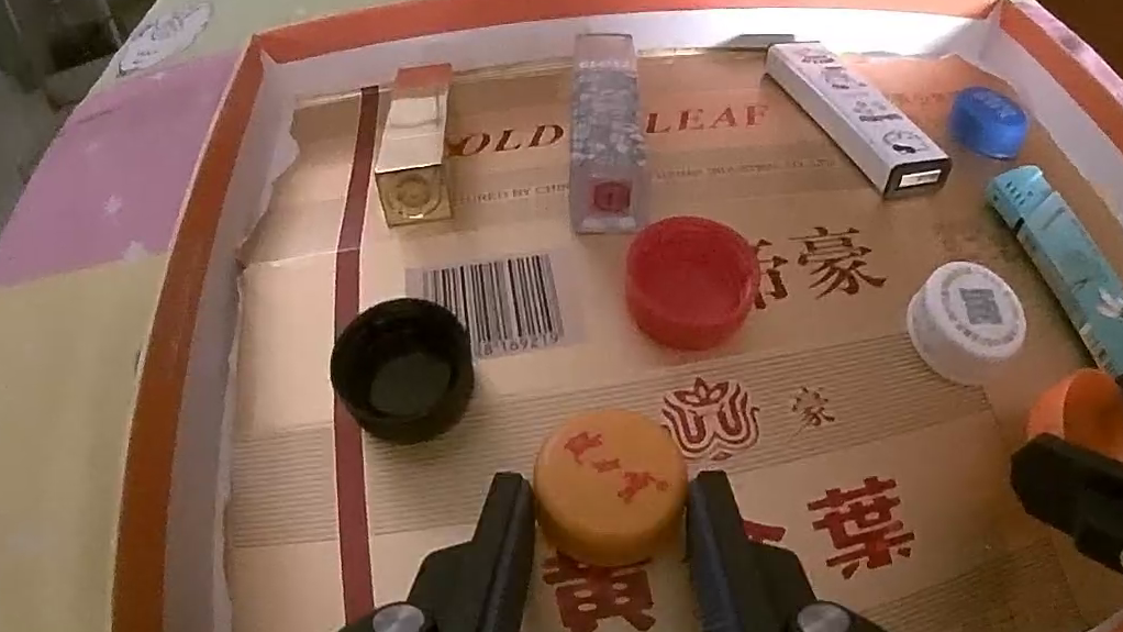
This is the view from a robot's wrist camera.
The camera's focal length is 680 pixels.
<question>If you cut out the white cap located at column 966, row 320 and the red cap located at column 690, row 279 and pasted them in a row reversing their left-to-right order, which would be leftmost, the white cap located at column 966, row 320 or the red cap located at column 690, row 279?</question>
<answer>the white cap</answer>
<question>If the camera had to face the cardboard tray located at column 204, row 234 squarely, which way would it rotate, left or right?</question>
<answer>left</answer>
<question>Is the blue cap located at column 986, row 124's pixel column index in the image lower than the black cap located at column 400, row 369's?</question>
<answer>no</answer>
